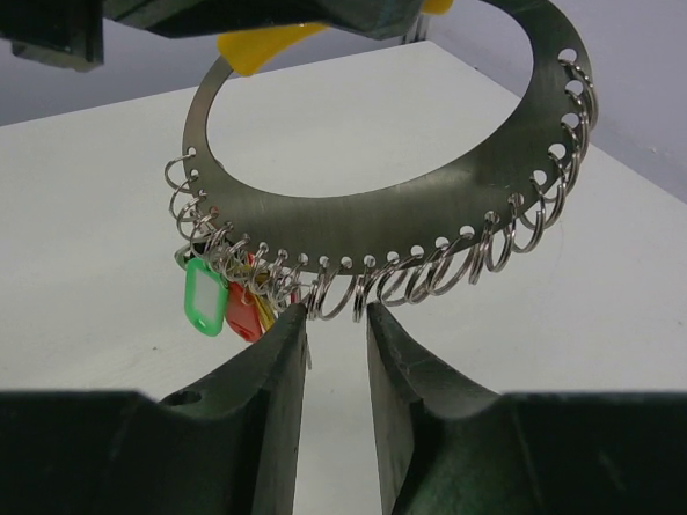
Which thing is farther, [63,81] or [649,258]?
[63,81]

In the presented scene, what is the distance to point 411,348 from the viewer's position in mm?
102

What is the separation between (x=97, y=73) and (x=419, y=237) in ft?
1.833

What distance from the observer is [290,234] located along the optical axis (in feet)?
0.497

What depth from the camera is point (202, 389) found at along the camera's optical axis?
0.077 meters

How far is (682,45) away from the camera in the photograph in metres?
0.450

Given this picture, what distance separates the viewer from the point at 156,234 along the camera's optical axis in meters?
0.390

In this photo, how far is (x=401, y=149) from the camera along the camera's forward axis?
0.502 m

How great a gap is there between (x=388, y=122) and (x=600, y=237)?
26.3cm

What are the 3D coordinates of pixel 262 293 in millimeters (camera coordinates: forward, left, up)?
(161, 29, -13)

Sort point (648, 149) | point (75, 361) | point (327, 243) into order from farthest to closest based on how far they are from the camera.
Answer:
point (648, 149) > point (75, 361) > point (327, 243)

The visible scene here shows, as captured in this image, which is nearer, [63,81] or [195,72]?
[63,81]

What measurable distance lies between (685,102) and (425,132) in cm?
26.5

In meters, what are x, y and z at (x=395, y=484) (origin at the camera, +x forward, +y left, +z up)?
(0.073, -0.008, -0.037)

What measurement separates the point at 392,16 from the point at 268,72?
534 mm

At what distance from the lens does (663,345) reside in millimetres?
348

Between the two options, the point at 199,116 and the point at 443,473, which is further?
the point at 199,116

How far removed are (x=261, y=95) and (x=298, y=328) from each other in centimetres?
50.1

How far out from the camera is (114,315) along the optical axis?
332 mm

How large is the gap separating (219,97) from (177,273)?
0.279m

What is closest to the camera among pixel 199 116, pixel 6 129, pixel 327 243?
pixel 327 243

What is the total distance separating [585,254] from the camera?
41.1 cm

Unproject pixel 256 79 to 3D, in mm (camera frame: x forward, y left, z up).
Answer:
(585, 113, 231)
